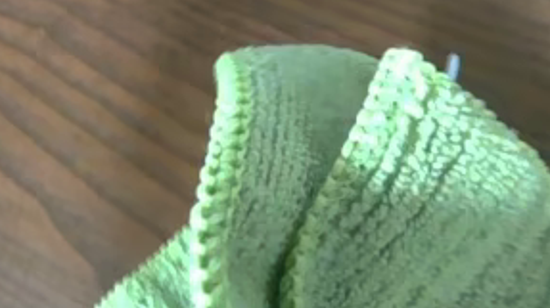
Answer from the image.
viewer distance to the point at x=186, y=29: 21.2 cm
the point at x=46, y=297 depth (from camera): 19.8 cm
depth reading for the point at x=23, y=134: 21.9 cm
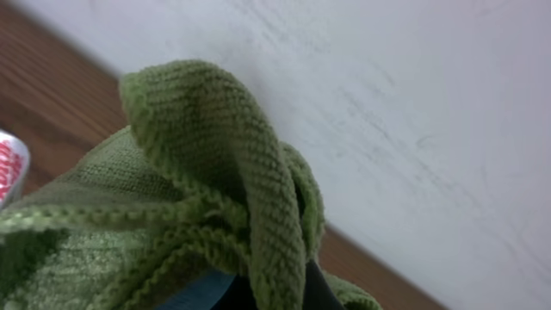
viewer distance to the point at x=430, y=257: 39.8 cm
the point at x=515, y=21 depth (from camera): 18.8 cm
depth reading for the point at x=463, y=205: 31.3 cm
